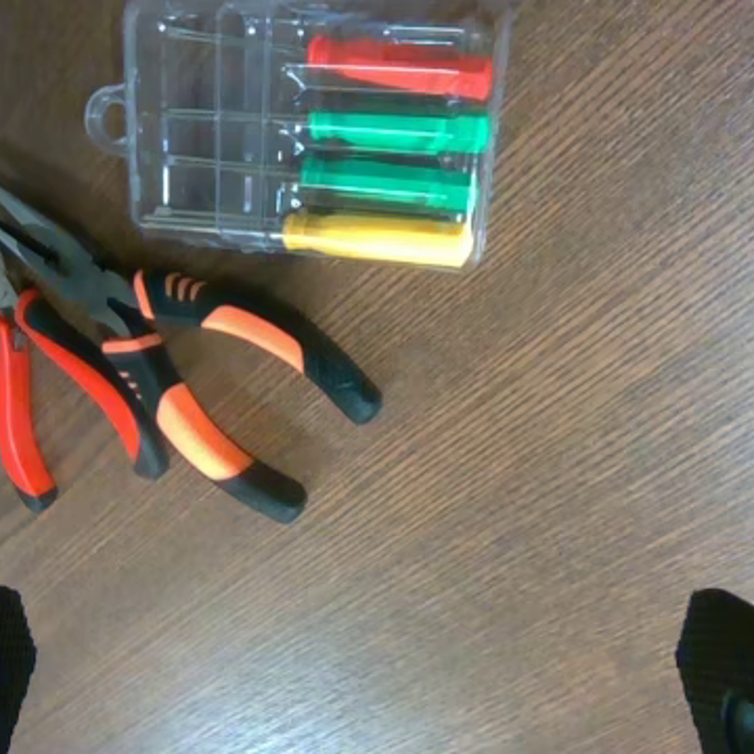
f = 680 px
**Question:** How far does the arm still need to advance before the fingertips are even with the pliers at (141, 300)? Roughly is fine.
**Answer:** 15 centimeters

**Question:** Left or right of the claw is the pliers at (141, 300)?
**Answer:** left

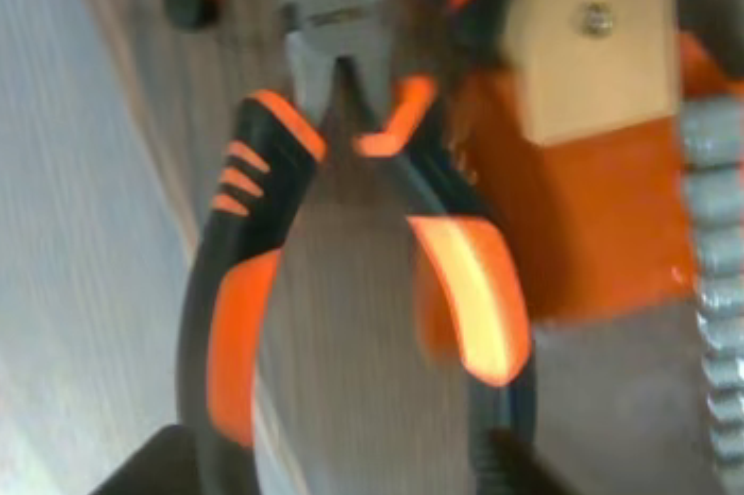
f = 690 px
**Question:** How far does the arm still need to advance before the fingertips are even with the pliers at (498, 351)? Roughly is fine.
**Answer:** 3 centimeters

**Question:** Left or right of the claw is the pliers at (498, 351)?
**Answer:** right

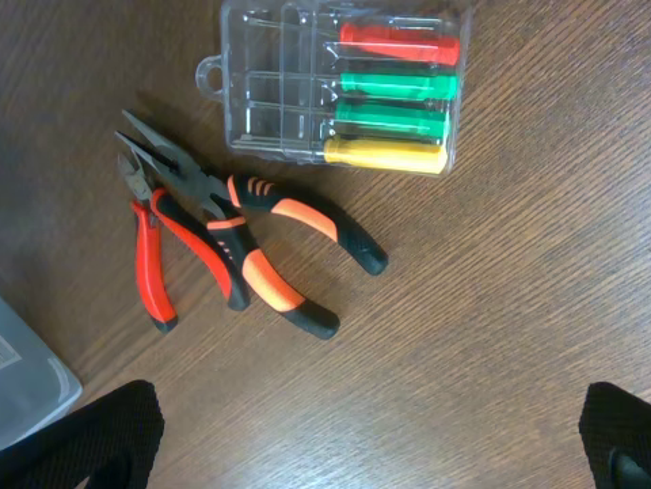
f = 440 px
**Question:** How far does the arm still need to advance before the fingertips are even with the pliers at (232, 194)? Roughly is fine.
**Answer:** 15 centimeters

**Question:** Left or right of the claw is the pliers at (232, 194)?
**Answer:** left

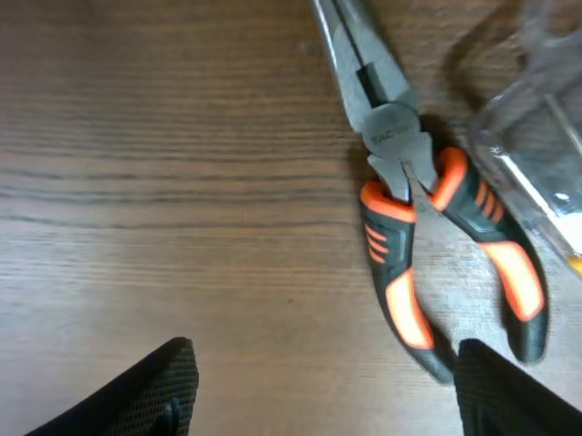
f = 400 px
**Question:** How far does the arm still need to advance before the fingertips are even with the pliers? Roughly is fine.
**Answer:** 4 centimeters

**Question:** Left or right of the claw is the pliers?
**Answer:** right

